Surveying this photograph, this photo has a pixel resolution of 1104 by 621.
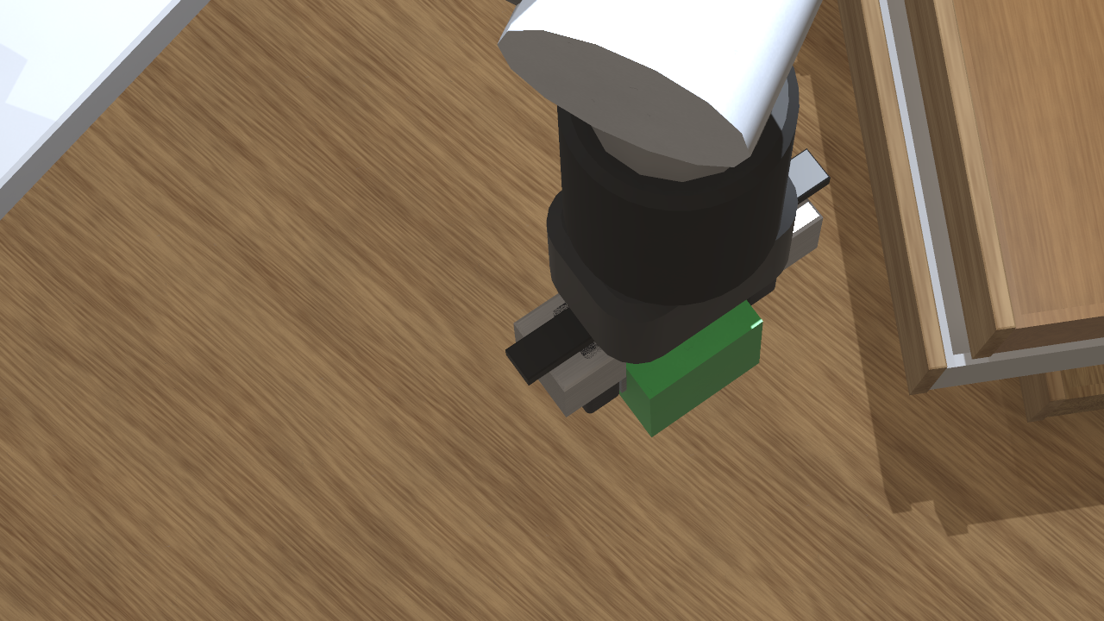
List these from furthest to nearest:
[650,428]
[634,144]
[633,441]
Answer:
[633,441] → [650,428] → [634,144]

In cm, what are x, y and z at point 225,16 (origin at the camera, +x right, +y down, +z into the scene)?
(-25.5, -23.0, 197.7)

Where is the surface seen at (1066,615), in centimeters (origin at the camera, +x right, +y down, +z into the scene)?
(38.2, 22.7, 187.9)

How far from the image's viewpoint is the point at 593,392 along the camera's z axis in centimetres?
79.8

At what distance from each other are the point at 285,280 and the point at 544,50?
1364 millimetres

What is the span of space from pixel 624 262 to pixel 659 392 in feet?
0.382

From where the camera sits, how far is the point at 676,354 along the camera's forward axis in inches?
32.12

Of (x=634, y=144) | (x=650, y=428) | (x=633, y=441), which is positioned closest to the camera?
(x=634, y=144)

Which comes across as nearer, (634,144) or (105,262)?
(634,144)

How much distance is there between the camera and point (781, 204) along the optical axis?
0.710 meters

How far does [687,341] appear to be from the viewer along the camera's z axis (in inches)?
32.16

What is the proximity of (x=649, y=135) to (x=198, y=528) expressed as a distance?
4.360ft

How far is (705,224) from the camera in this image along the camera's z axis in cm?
66.9

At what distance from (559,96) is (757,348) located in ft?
0.812

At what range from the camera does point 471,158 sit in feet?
6.408

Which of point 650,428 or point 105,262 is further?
point 105,262

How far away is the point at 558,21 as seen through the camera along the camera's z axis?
56.9 cm

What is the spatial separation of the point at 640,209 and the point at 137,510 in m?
1.289

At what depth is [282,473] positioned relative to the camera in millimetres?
1900

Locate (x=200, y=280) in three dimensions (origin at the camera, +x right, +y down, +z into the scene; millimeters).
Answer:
(-269, -23, 1932)

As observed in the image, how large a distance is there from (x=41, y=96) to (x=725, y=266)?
37.8 centimetres

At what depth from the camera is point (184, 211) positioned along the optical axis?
1944 mm
